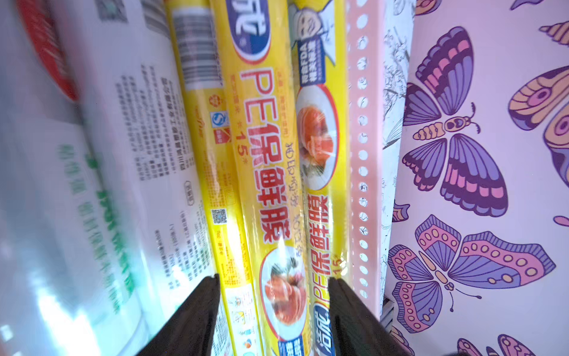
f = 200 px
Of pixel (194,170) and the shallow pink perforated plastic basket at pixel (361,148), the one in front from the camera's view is pixel (194,170).
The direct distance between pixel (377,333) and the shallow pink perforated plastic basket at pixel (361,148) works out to 12.4 centimetres.
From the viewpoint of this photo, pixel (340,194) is 13.4 centimetres away.
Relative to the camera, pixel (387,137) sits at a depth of 36.1 centimetres.
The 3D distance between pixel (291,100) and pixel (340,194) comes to 6.5 centimetres.
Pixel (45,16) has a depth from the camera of 7.3 centimetres.
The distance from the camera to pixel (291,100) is 10.8 centimetres.
